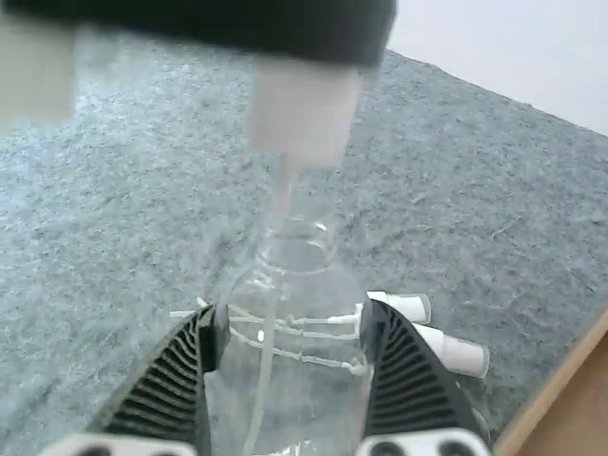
What's the distance to the surface at x=36, y=306 from the camera position?
About 25.7 cm.
What's the distance to the surface at x=351, y=240 from the camera position?
About 29.1 cm.
What's the distance to the surface at x=242, y=178 from the camera position?
About 32.2 cm.
What's the distance to the surface at x=90, y=328 from the camera position?
About 24.8 cm.
